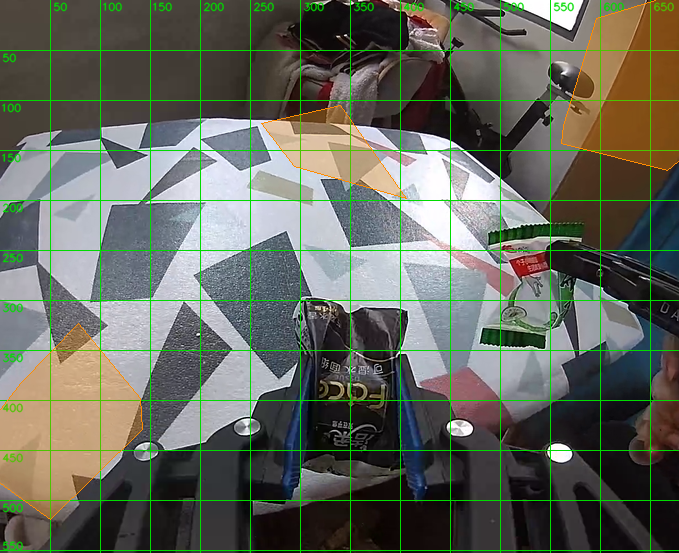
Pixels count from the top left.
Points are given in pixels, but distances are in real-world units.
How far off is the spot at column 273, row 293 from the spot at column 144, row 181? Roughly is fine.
25cm
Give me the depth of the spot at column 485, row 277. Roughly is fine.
38cm
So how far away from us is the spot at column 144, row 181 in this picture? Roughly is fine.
37cm
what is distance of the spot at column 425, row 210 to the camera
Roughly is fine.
46cm
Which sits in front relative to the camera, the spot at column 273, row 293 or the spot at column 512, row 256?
the spot at column 512, row 256
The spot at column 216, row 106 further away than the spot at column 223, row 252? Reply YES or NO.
YES
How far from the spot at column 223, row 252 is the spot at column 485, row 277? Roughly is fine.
30cm
